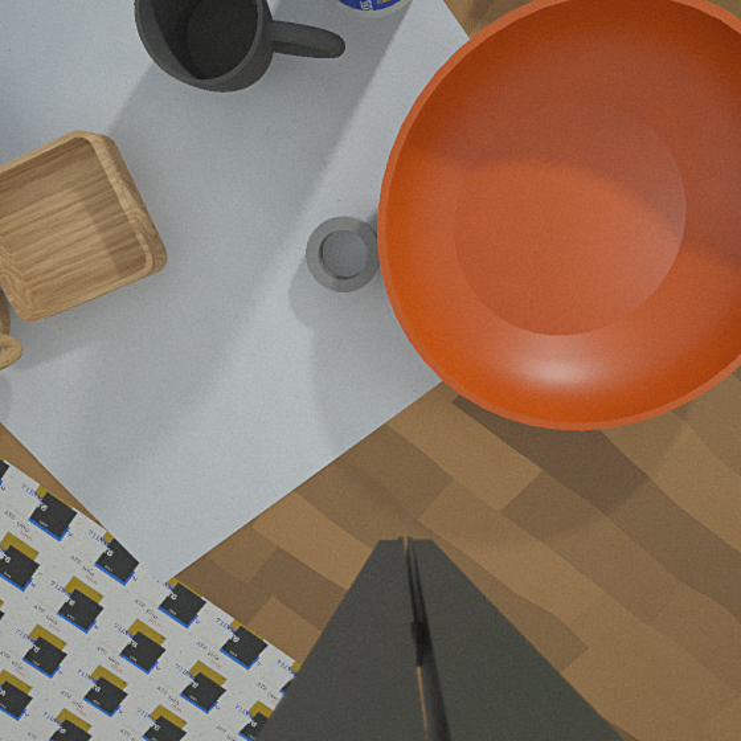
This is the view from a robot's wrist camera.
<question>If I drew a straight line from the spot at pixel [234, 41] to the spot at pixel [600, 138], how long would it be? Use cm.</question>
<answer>23</answer>
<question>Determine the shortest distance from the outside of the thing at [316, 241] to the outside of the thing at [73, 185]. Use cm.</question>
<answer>10</answer>
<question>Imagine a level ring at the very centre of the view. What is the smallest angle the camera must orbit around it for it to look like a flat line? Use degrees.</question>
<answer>73</answer>
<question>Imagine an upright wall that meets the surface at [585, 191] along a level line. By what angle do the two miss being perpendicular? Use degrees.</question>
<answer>0</answer>
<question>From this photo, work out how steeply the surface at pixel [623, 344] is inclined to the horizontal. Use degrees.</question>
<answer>32</answer>
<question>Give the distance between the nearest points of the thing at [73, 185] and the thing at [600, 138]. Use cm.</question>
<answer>15</answer>
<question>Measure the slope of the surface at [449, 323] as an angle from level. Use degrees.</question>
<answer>40</answer>
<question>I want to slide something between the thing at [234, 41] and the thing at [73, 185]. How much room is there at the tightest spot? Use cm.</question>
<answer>7</answer>
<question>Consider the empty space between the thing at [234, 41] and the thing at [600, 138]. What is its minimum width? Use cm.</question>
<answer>5</answer>
